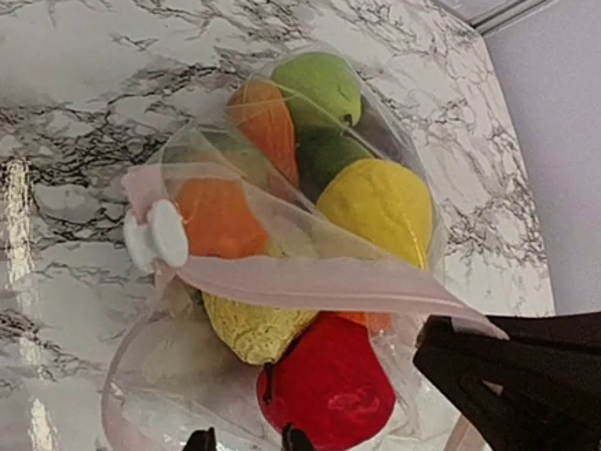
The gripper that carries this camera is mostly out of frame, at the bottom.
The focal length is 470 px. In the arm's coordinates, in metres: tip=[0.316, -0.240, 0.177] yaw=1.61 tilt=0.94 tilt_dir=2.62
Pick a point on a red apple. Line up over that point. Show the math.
Red apple: at (333, 391)
Where the gripper would land: (68, 394)
Offset right in the image ≈ 0.112 m
Offset up in the image ≈ 0.004 m
Image right, in the arm's axes = (cos(yaw), sin(yaw)) = (cos(1.61), sin(1.61)) = (-0.039, 0.999)
Image up, in the arm's axes = (-sin(yaw), cos(yaw)) = (-0.999, -0.039)
Move = offset right · image right + offset up · image up = 0.112 · (-0.039, 0.999) + 0.004 · (-0.999, -0.039) = (-0.008, 0.112) m
Goal = tip + move = (0.316, -0.240) + (-0.008, 0.112) = (0.308, -0.128) m
Distance to move = √((-0.008)² + 0.112²) = 0.112 m
Lined up to begin with (within 0.02 m)? 0.112 ≥ 0.02, so no
